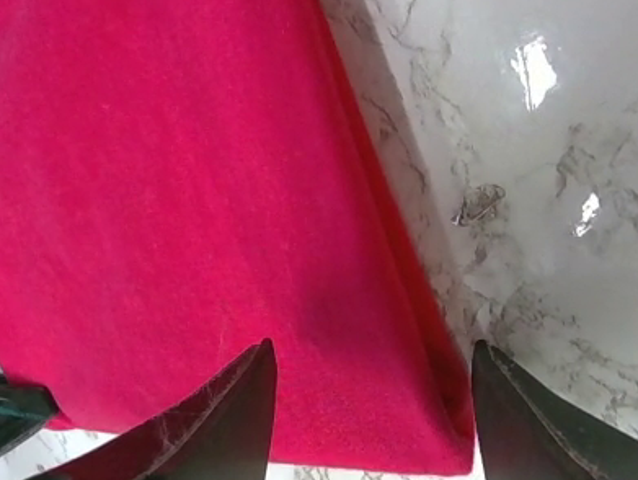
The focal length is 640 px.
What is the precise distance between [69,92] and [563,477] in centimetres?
16.0

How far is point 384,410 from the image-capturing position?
0.518 feet

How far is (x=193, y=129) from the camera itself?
160 millimetres

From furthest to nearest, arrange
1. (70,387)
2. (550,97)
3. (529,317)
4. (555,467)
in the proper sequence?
1. (70,387)
2. (529,317)
3. (550,97)
4. (555,467)

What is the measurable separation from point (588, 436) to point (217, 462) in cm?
5.5

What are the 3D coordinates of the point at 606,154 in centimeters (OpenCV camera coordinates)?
(5.2, -1.6, 11.2)

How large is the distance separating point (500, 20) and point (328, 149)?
0.143ft

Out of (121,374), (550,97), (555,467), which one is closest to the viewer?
(555,467)

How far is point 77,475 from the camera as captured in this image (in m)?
0.080

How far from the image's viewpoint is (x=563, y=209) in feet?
0.396

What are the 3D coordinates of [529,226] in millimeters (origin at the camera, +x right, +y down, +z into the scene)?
(43, -3, 127)

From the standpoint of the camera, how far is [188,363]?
201mm

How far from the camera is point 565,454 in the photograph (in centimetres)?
8.0

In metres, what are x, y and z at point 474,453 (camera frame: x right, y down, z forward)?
(0.039, 0.054, 0.156)

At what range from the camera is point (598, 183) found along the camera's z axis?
0.114 meters

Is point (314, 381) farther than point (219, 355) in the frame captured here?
No

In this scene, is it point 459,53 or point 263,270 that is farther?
point 263,270

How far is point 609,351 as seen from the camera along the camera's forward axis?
0.127 meters

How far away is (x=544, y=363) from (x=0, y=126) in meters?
0.173

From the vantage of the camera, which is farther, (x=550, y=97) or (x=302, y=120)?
(x=302, y=120)

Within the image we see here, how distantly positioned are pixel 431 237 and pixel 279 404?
2.72 inches

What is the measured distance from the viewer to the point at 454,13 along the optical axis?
0.119 meters

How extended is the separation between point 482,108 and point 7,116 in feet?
0.482
